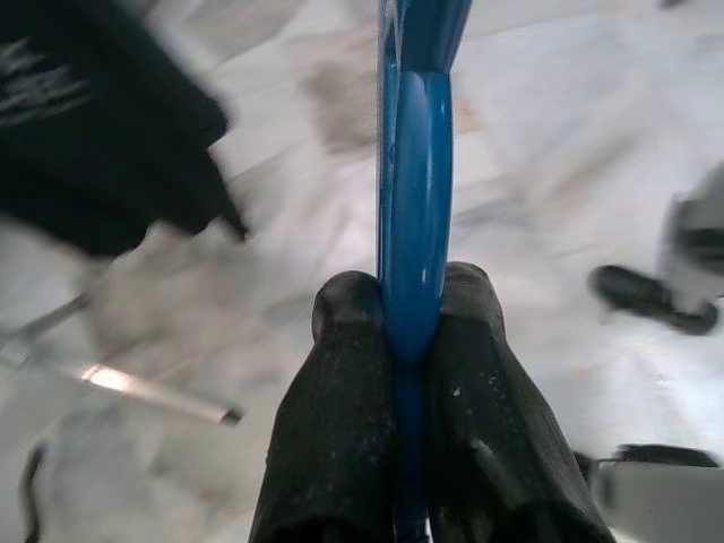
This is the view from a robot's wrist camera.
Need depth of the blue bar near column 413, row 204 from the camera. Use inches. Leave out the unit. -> 2.8
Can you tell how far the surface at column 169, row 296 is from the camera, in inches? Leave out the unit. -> 36.7
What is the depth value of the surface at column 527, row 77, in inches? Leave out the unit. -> 35.5
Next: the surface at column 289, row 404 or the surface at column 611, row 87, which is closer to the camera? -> surface at column 289, row 404
